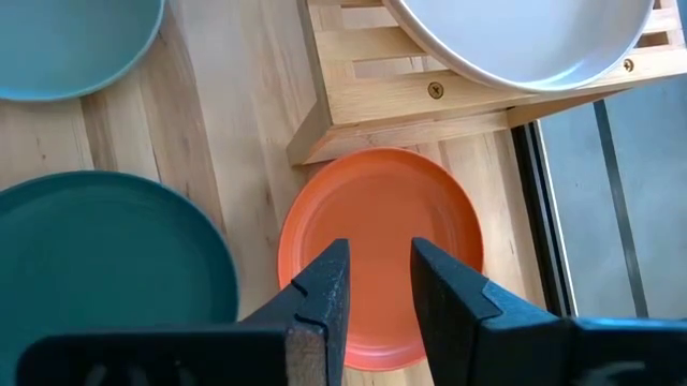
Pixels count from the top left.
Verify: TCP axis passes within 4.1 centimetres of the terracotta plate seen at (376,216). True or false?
false

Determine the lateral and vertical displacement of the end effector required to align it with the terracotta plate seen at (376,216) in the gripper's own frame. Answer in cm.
1.4 right; 8.1 down

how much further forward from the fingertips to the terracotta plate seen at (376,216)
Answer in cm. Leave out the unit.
20.7

